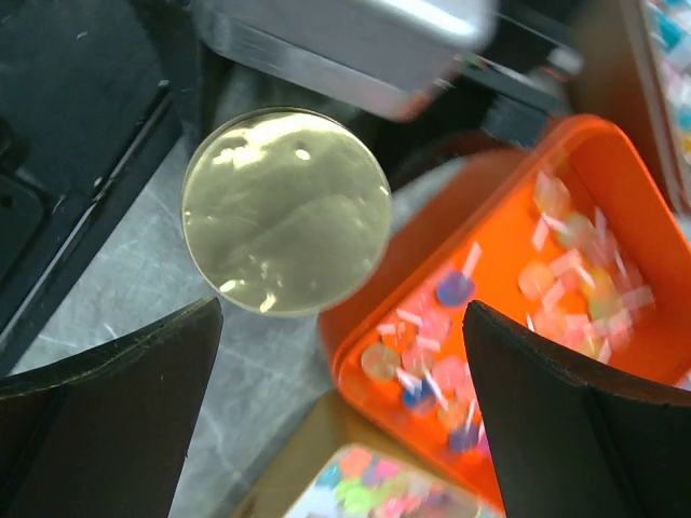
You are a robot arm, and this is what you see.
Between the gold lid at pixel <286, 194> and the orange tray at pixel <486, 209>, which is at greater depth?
The orange tray.

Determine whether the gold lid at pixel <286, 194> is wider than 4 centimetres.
Yes.

